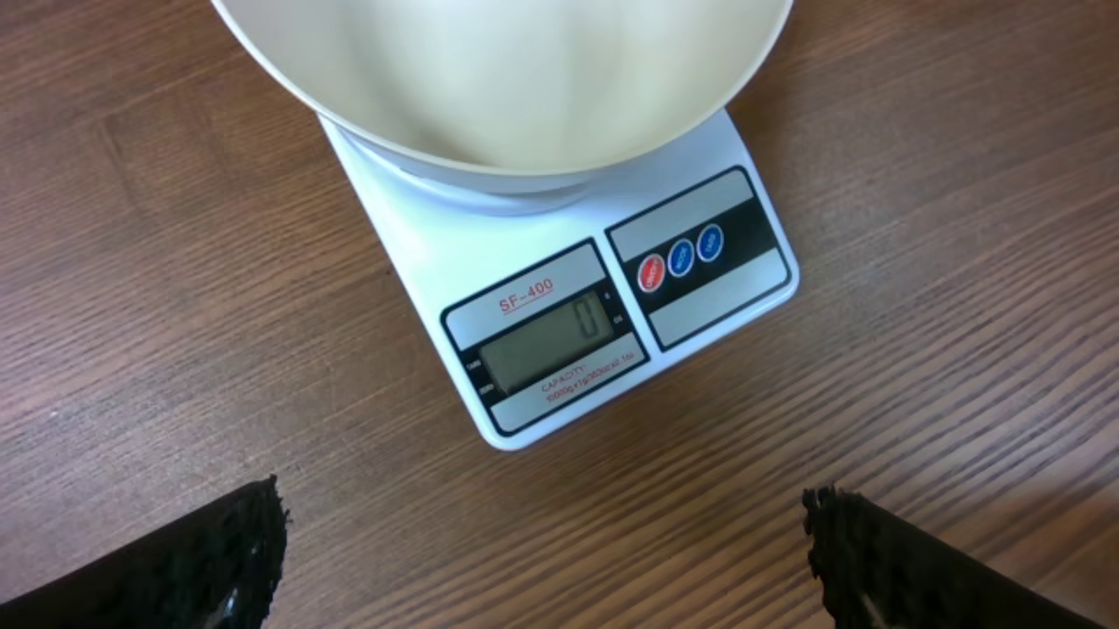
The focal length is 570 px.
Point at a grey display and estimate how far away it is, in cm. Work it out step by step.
Position in the image: (549, 341)
Edge pixels: (490, 372), (605, 313)
Span in pixels = √((605 - 490)² + (372 - 313)²) = 129 px
Real span ≈ 5.1 cm
Distance from the camera = focal length × real span / span in pixels = 570 × 5.1 / 129 = 22.5 cm
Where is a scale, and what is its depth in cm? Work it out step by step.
Position in the image: (577, 294)
Edge pixels: (408, 290), (732, 125)
Span in pixels = √((732 - 408)² + (290 - 125)²) = 364 px
Real span ≈ 14.9 cm
Distance from the camera = focal length × real span / span in pixels = 570 × 14.9 / 364 = 23.3 cm
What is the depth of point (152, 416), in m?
0.217
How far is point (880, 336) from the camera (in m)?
0.265
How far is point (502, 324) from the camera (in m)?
0.218
